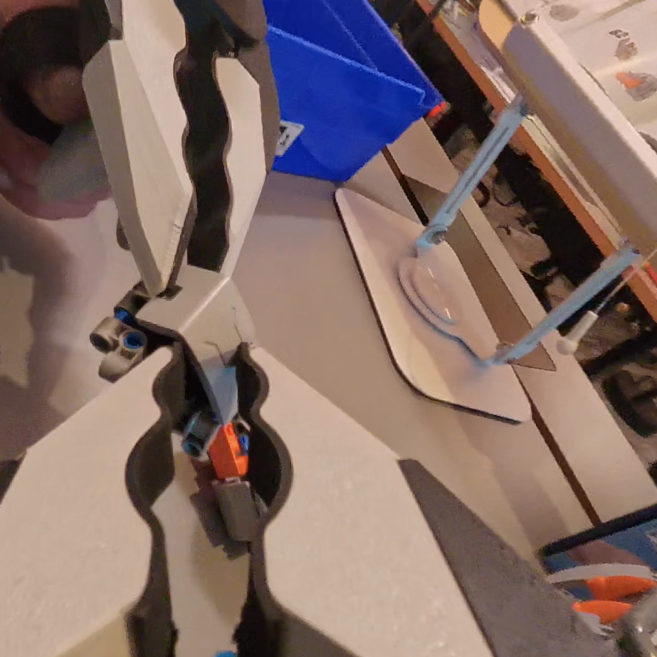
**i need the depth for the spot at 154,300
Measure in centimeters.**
It's about 14.2 cm away.

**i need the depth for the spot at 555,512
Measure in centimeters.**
It's about 46.1 cm away.

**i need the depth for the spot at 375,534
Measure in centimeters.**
It's about 8.0 cm away.

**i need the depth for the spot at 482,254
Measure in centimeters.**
It's about 71.6 cm away.

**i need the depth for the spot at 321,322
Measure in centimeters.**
It's about 40.5 cm away.

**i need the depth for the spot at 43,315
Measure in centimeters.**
It's about 24.8 cm away.

